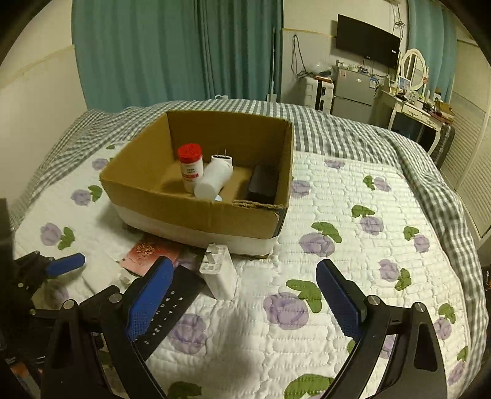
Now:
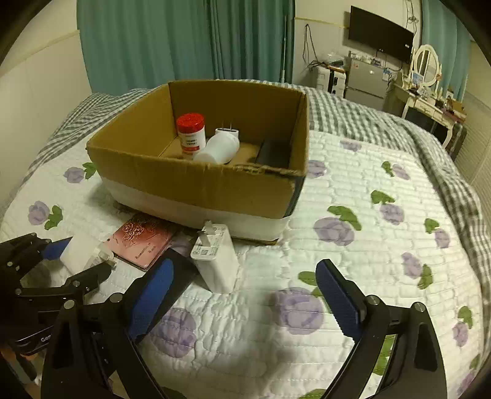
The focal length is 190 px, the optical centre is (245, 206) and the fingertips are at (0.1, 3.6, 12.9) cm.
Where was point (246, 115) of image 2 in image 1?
[238, 142]
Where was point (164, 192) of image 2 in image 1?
[175, 220]
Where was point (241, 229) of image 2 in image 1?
[239, 247]
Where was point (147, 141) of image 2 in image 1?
[149, 168]
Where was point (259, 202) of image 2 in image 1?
[252, 228]
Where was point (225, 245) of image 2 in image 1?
[226, 261]
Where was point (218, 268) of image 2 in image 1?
[221, 280]
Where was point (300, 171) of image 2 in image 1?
[283, 205]
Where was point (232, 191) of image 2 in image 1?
[231, 220]
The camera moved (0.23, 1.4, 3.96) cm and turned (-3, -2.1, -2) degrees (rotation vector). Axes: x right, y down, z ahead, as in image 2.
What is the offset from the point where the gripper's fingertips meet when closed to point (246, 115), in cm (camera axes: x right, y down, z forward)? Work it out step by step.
Same point in image 1: (238, 142)
Lens distortion: too large to triangulate
Depth ≈ 27.3 cm
Right of the camera ≈ 0.2 cm
Down from the camera ≈ -14.2 cm
Offset = (right, down, depth) − fingertips = (0.2, -14.2, 27.3) − (0.1, 3.6, 12.9) = (0.1, -17.8, 14.4) cm
Is that point where the fingertips would close? no
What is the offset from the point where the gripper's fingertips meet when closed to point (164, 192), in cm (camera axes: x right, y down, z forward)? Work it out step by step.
Same point in image 1: (175, 220)
Lens distortion: small
Without the rotation = (175, 220) rotated by (3, 2.1, 2) degrees = (183, 208)
Disparity in x = 183 − 164 = 19 px
Pixels from centre = 183 − 245 = -62 px
Depth = (focal length × move right − pixels from centre × move ahead) ÷ disparity = (190 × 0.23 − (-62) × 3.96) ÷ 19 = (43.7 − (-245.52)) ÷ 19 = 289.22 ÷ 19 = 15.2 cm
Right of the camera ≈ -6.9 cm
Down from the camera ≈ -1.2 cm
Offset = (right, down, depth) − fingertips = (-6.9, -1.2, 15.2) − (0.1, 3.6, 12.9) = (-7.0, -4.8, 2.3) cm
Is that point where the fingertips would close? no
